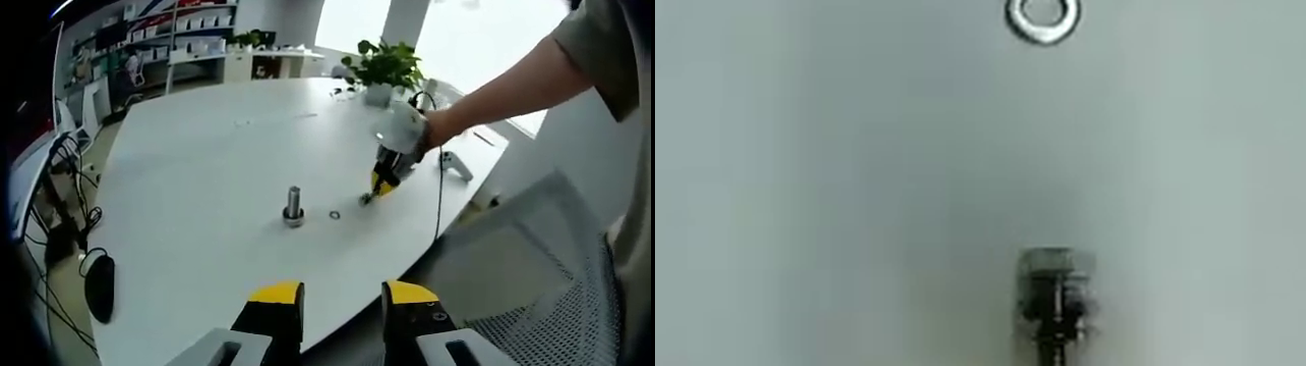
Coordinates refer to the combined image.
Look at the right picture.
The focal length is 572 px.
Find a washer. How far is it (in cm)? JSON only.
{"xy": [1043, 12], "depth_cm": 14.4}
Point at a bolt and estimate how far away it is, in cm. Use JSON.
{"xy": [1054, 345], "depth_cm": 12.6}
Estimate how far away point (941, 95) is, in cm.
14.1
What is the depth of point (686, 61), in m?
0.14
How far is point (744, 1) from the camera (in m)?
0.14
